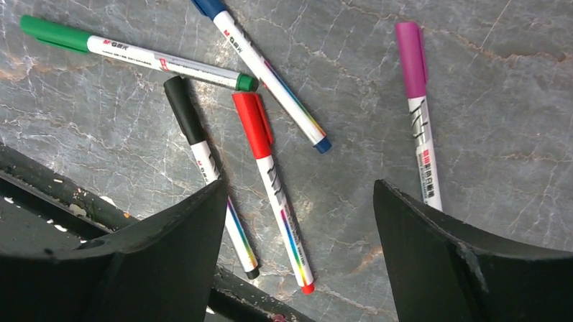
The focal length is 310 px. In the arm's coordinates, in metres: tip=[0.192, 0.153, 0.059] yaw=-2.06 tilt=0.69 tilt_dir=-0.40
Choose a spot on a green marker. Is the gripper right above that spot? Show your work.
Green marker: pixel (56, 34)
Spot straight below the gripper: (307, 161)
Gap right in the image ~ -0.150 m
Gap up in the image ~ 0.079 m
Image right, in the arm's axes = (cos(yaw), sin(yaw)) = (cos(-2.06), sin(-2.06)) = (-0.470, -0.883)
Image up, in the arm's axes = (-sin(yaw), cos(yaw)) = (0.883, -0.470)
Move = gap right * image right + gap up * image up = -0.150 * (-0.470, -0.883) + 0.079 * (0.883, -0.470) = (0.140, 0.095) m
Target = tip + move = (0.192, 0.153) + (0.140, 0.095) = (0.332, 0.248) m
Distance to move = sqrt(0.140**2 + 0.095**2) = 0.169 m
Lined up (within 0.02 m)? 0.169 >= 0.02, so no
